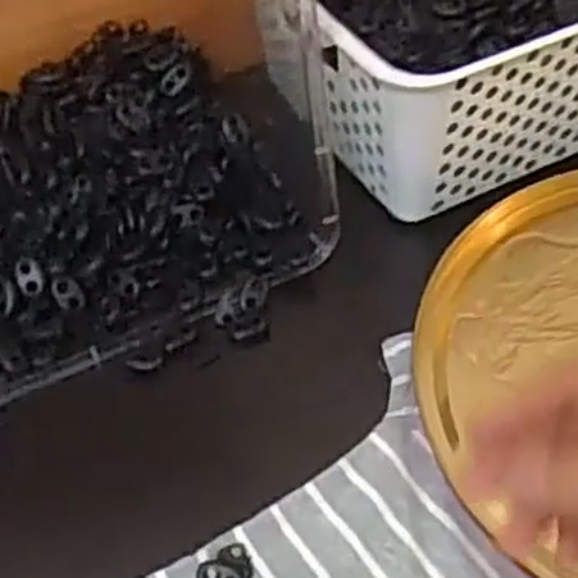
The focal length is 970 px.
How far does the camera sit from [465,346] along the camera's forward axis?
1.642 feet

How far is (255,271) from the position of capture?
0.533 meters

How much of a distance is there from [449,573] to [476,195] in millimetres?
242

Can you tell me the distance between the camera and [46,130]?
1.797 ft

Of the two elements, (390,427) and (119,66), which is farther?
(119,66)

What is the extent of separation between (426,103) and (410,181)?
0.172 ft

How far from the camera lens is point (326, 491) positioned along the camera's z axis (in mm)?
443

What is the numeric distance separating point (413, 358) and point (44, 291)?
0.193 metres

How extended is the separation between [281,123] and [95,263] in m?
0.135

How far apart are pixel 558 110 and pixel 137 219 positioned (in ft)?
0.804

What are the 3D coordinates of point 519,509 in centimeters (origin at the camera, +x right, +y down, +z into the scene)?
(7.7, 7.3, 31.2)

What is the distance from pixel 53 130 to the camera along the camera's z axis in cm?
54.8

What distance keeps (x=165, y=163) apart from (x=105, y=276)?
79mm

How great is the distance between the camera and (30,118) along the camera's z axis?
551mm

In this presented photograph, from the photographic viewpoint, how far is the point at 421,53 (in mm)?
536

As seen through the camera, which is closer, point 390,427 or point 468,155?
point 390,427

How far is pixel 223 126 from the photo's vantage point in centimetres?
56.6

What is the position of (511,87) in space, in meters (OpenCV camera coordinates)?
(0.118, -0.106, 0.510)

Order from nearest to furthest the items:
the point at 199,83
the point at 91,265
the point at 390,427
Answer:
the point at 390,427
the point at 91,265
the point at 199,83

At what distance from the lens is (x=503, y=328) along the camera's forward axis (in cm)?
50.4

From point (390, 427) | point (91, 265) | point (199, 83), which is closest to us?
point (390, 427)

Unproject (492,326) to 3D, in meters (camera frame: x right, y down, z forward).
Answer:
(0.108, 0.020, 0.506)
